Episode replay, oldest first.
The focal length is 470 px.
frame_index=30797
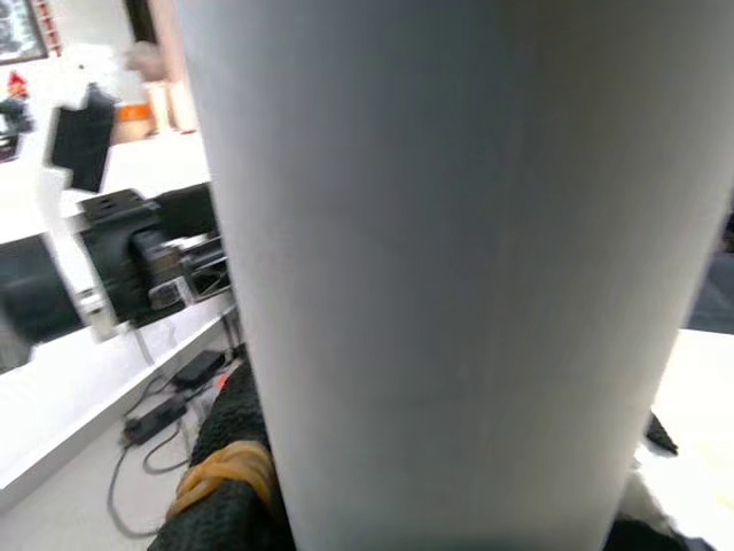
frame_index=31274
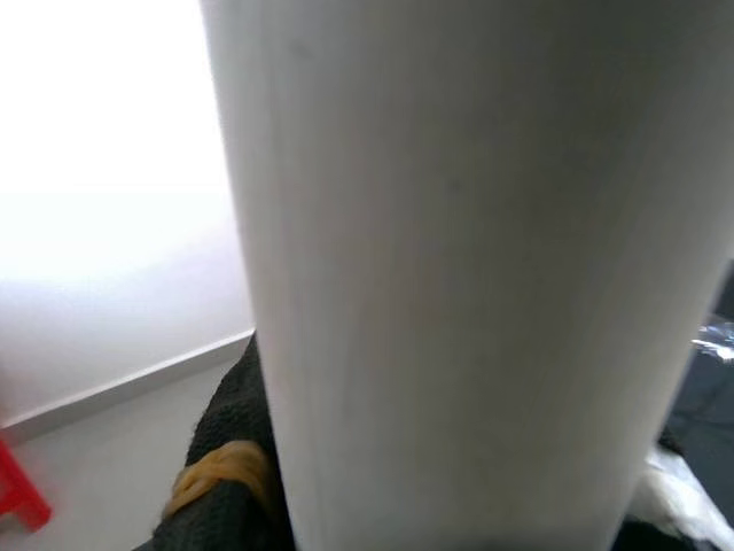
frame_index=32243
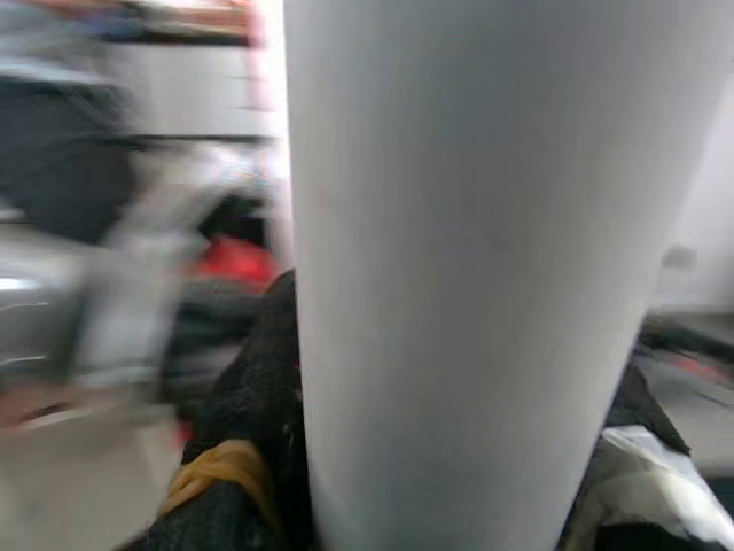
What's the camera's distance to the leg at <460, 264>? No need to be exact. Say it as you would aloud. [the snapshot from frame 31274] Fifty-eight millimetres
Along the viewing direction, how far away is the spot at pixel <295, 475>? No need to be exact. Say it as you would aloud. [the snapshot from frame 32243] Sixty-five millimetres
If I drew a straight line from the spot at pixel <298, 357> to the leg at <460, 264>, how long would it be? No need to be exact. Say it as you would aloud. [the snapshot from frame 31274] Twenty-six millimetres
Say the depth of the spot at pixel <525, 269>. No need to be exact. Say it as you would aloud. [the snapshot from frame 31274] Fifty-seven millimetres
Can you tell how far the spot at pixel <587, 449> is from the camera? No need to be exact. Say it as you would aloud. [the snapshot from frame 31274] Sixty-two millimetres
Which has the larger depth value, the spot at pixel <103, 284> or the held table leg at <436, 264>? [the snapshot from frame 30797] The spot at pixel <103, 284>
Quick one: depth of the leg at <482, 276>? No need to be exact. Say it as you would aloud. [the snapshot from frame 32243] Fifty-three millimetres
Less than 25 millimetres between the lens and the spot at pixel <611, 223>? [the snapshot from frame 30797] No
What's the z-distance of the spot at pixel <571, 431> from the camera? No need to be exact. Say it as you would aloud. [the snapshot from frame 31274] Sixty-one millimetres
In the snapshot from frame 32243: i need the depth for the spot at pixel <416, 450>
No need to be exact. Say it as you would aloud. Sixty-one millimetres
